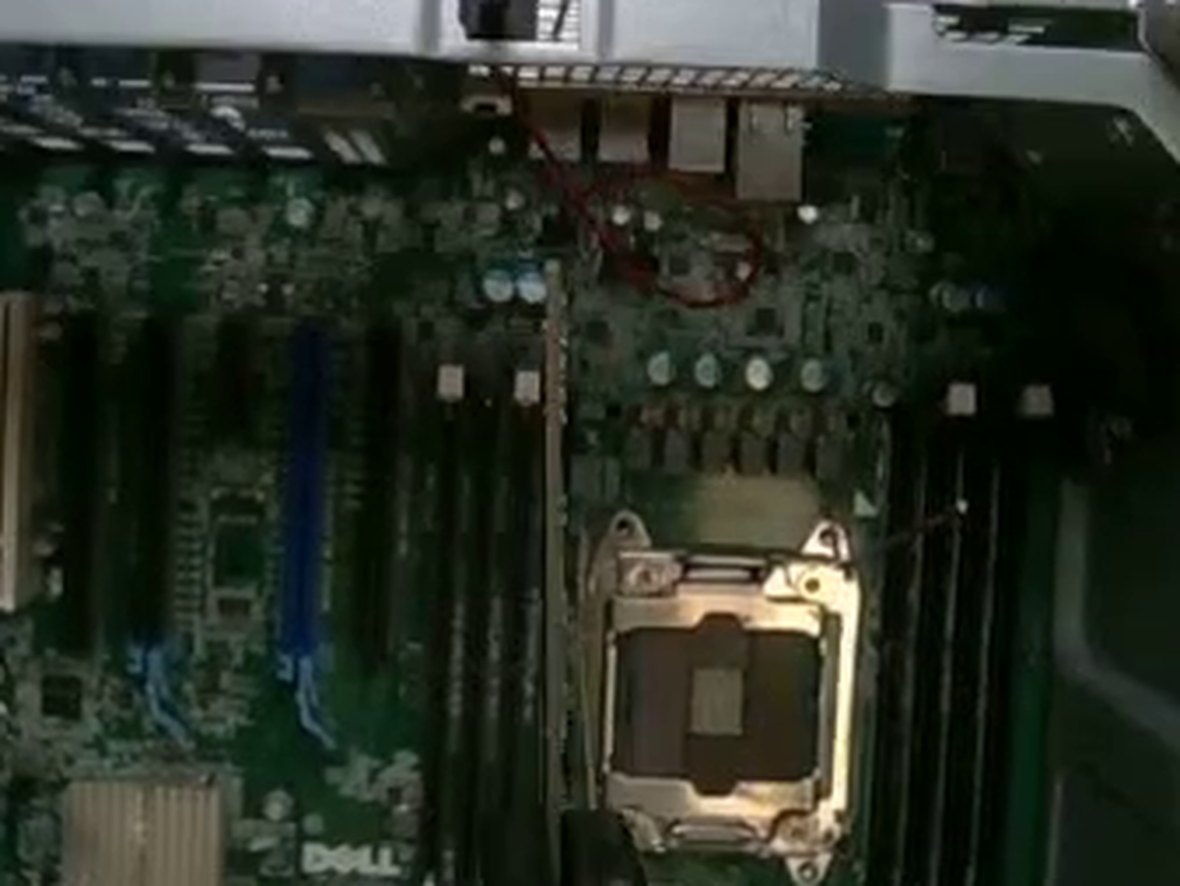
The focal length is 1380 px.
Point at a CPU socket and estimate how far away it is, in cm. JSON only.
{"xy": [730, 649], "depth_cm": 38.2}
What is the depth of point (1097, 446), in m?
0.364
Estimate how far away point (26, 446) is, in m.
0.375
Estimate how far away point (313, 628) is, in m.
0.381
